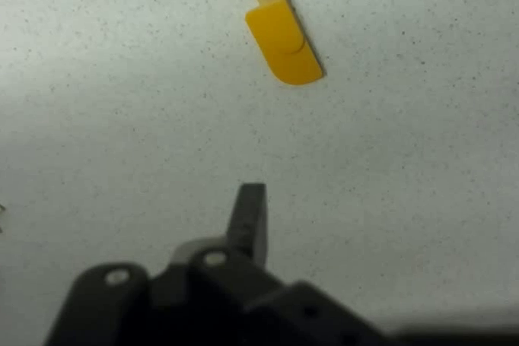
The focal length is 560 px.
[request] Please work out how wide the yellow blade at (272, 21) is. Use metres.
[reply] Approximately 0.035 metres.
